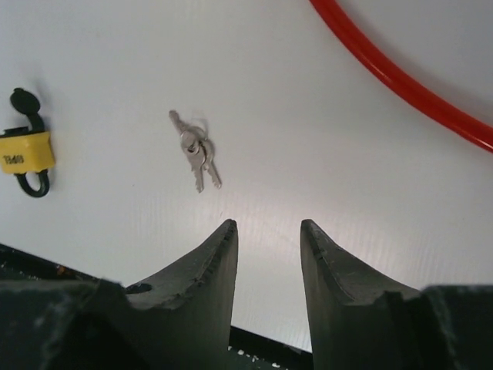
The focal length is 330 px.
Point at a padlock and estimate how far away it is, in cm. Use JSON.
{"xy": [22, 146], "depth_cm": 29.3}
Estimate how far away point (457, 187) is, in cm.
21.0
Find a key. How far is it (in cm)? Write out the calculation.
Pixel: (206, 146)
Edges: (203, 140), (214, 185)
Size in pixels = √((214 - 203)² + (185 - 140)²) = 46 px
True size ≈ 3.6 cm
Depth = focal length × true size / size in pixels = 330 × 3.6 / 46 = 25.8 cm
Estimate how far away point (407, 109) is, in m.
0.209
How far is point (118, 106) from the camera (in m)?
0.280
